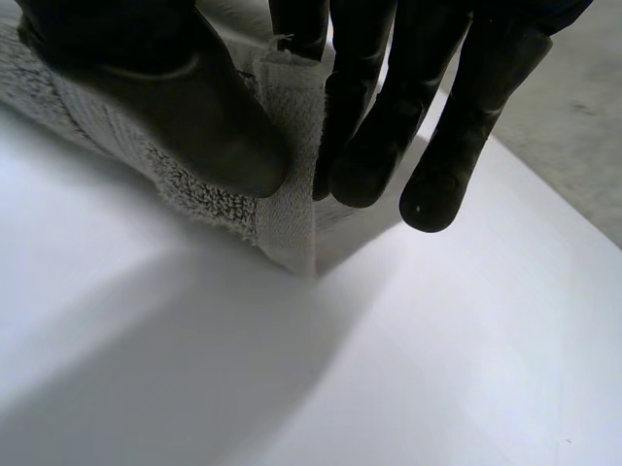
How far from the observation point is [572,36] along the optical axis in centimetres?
54.1

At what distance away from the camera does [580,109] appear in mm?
565

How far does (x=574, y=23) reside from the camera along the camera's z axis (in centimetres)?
53.5

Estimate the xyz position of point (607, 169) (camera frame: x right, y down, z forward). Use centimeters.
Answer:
(45.4, -9.1, 57.3)

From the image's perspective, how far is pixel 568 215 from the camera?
0.566m

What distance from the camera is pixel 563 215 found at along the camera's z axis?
0.551m

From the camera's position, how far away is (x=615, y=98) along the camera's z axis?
539 mm

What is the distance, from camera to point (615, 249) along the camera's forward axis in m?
0.577

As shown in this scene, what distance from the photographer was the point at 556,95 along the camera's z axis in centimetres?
57.5

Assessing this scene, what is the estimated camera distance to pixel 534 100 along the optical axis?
0.593 m

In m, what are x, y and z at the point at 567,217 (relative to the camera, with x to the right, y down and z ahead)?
(0.377, -0.017, 0.551)
